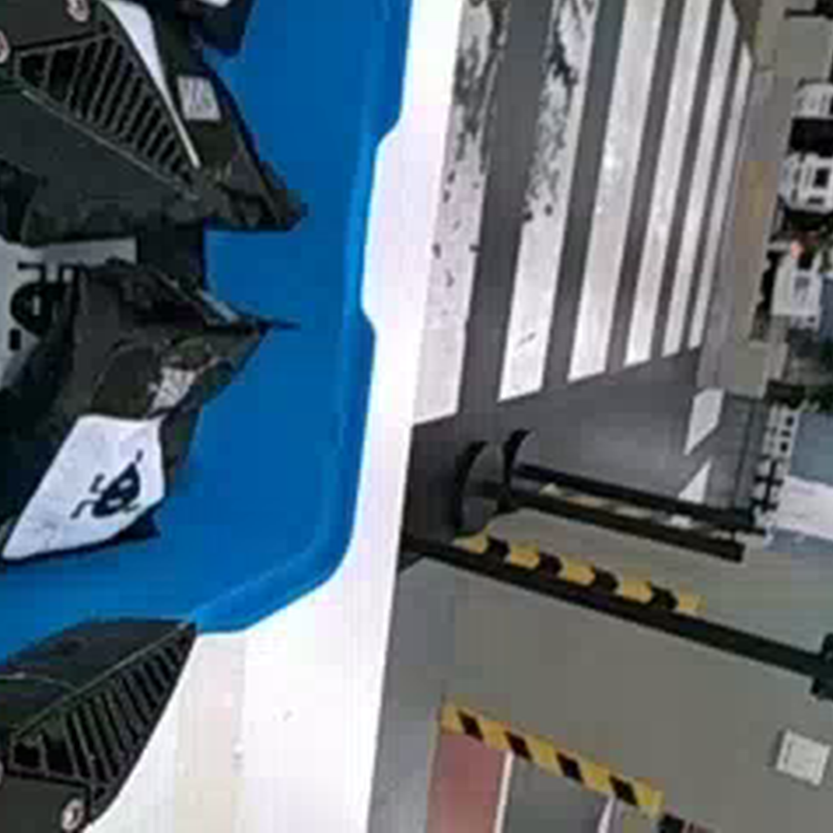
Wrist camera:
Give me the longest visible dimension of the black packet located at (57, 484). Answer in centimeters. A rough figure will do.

approx. 11 cm

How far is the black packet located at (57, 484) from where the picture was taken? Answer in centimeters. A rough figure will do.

approx. 24 cm

